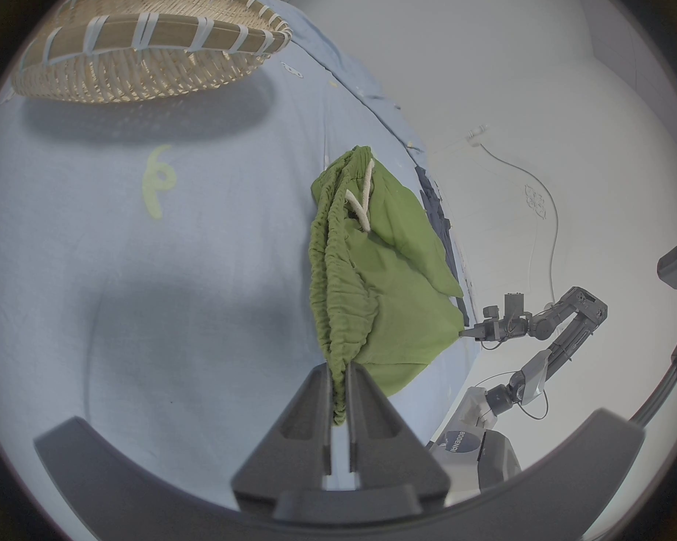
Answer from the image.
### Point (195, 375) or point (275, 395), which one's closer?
Point (195, 375) is in front.

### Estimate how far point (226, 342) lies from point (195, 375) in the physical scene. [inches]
Straight line: 0.9 inches.

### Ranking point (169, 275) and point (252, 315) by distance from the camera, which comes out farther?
Point (252, 315) is farther.

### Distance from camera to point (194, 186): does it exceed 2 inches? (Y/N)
Y

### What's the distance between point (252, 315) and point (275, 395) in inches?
The distance is about 2.0 inches.

